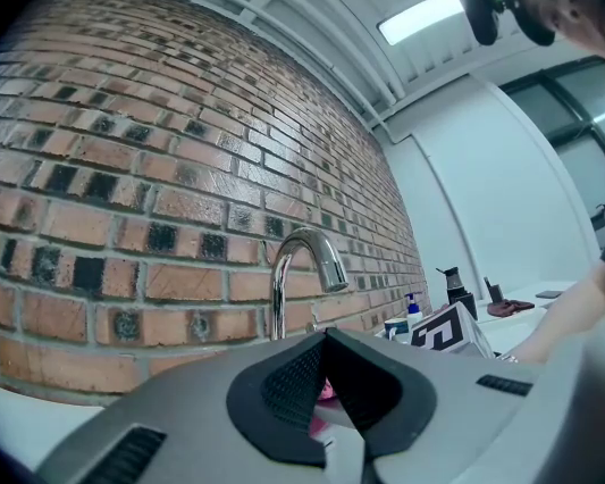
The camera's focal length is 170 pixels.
**Question:** Give me the direct distance from pixel 376,203 to the faucet at 328,260.
**Answer:** Straight line: 83.3 cm.

**Question:** What is the distance between the camera and pixel 184,148?
**Answer:** Roughly 27.4 cm from the viewpoint.

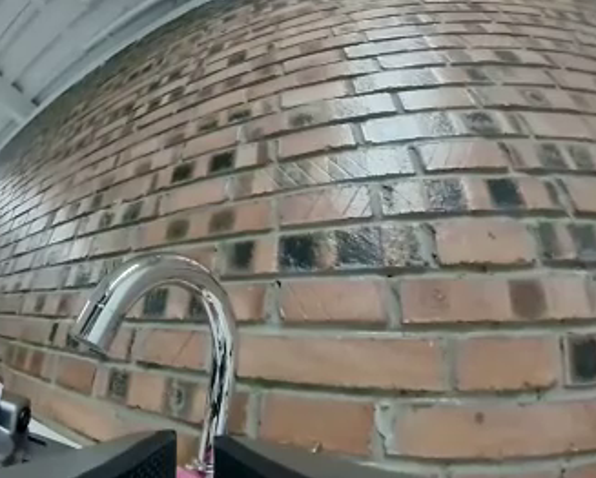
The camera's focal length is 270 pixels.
**Question:** Give me the direct distance from pixel 208,108 to pixel 294,283.
**Answer:** Straight line: 43.3 cm.

**Question:** What is the distance between the camera and the faucet at 221,349?
**Answer:** Roughly 20.4 cm from the viewpoint.

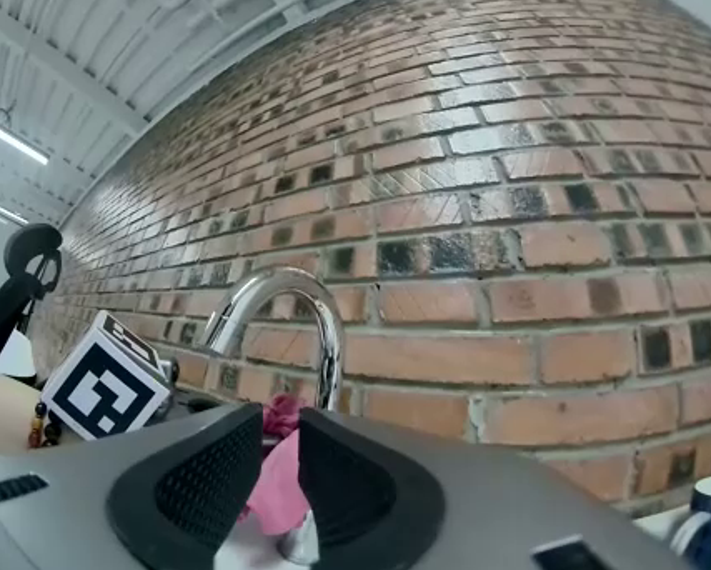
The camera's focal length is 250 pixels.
**Question:** Give me the direct distance from the faucet at 332,345 to pixel 175,89.
**Answer:** Straight line: 238.8 cm.

**Question:** What is the distance between the camera and the faucet at 332,345?
**Answer:** Roughly 22.3 cm from the viewpoint.

